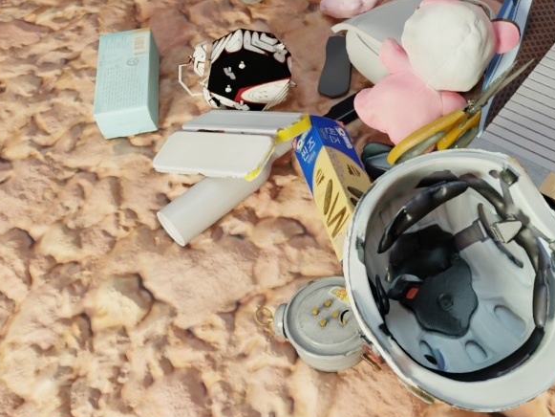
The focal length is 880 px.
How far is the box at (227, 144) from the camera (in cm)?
111.3
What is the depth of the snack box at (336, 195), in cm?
107.3
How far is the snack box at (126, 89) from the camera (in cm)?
123.7
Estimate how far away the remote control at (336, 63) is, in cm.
126.1
